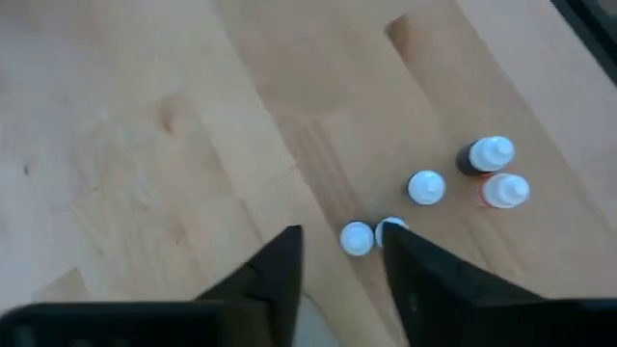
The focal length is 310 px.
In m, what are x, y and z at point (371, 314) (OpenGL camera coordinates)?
(0.037, -0.084, -0.191)

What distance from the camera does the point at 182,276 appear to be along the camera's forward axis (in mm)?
219

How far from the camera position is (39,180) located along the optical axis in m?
0.253

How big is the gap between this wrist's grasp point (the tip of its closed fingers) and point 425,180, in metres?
0.066

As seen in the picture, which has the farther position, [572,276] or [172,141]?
[172,141]

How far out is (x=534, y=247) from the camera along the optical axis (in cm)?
17.7

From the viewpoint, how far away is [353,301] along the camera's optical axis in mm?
194

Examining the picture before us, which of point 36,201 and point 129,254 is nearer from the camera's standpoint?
point 129,254

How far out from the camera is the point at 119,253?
231mm

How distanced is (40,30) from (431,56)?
32.2cm

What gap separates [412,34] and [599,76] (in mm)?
108

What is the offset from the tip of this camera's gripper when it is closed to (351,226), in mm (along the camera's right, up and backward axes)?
(11, -6, -53)

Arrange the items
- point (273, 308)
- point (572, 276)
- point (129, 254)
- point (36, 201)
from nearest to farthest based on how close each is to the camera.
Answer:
point (273, 308), point (572, 276), point (129, 254), point (36, 201)

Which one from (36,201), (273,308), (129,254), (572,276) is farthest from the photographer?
(36,201)

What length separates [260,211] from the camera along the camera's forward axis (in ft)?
0.694

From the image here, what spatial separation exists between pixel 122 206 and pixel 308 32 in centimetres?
18.7

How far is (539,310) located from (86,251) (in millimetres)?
284

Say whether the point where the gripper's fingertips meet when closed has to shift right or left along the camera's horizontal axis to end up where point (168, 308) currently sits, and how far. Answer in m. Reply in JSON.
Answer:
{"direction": "left", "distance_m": 0.027}

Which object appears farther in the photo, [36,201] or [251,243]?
[36,201]

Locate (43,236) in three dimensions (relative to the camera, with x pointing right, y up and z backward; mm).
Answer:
(-213, -47, -246)

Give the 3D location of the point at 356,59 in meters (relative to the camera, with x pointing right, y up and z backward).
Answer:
(0.030, 0.079, -0.208)

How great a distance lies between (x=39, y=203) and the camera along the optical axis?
0.821ft

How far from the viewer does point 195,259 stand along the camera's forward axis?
0.715 ft

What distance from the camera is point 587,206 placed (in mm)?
173

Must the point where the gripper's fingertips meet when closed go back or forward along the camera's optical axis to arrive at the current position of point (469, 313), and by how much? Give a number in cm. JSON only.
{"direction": "back", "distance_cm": 5.3}

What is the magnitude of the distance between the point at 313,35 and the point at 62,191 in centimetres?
23.0

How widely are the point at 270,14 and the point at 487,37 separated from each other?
145 mm
